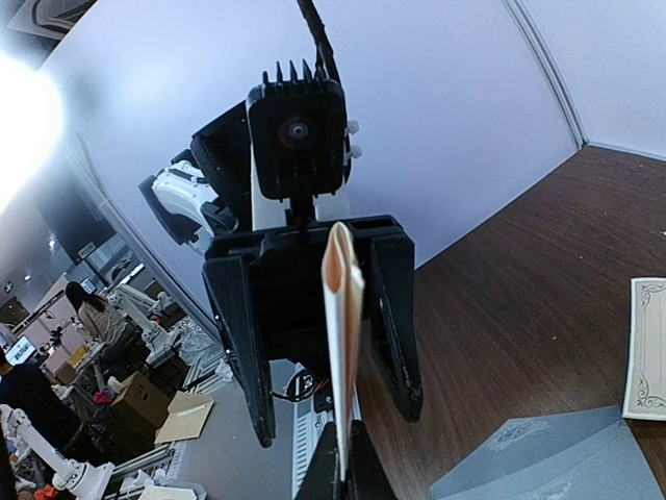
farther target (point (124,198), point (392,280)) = Point (124,198).
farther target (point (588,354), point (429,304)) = Point (429,304).
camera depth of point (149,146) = 65.9 cm.
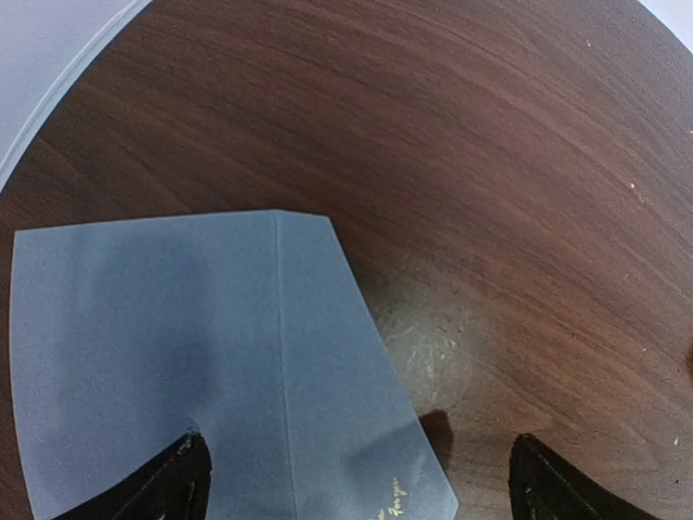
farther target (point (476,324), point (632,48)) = Point (632,48).
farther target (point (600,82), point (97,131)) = Point (600,82).
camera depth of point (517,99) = 15.4 cm.
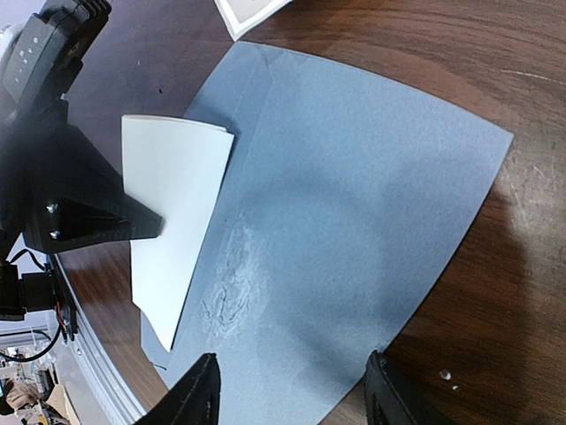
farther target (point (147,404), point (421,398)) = Point (147,404).
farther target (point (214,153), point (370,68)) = Point (214,153).
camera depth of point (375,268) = 9.4 cm.
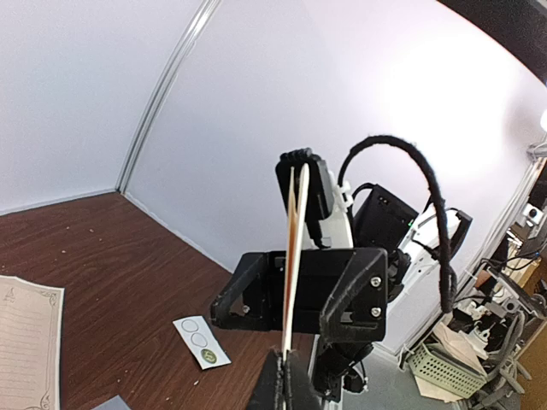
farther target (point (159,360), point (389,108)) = Point (389,108).
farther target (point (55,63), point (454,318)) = Point (454,318).
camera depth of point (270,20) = 67.0 cm.
